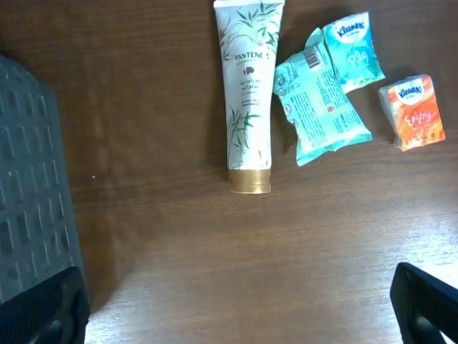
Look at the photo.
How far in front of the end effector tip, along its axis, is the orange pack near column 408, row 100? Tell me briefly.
Close to 267 mm.
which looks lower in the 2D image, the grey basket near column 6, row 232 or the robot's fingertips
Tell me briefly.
In the 2D image, the robot's fingertips appear lower than the grey basket near column 6, row 232.
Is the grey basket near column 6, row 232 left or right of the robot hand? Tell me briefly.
Left for the grey basket near column 6, row 232.
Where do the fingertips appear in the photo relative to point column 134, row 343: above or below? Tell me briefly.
In the photo, the fingertips are above point column 134, row 343.
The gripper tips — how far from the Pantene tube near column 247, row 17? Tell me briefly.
306 mm in a straight line.
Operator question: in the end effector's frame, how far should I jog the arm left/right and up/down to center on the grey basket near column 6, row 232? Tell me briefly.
You'd move 185 mm left and 77 mm down.
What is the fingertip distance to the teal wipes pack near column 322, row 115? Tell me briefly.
265 mm away.
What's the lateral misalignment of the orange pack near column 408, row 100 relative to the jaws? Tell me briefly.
Close to 183 mm right.
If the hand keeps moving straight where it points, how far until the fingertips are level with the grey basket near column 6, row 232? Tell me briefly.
Approximately 125 mm.
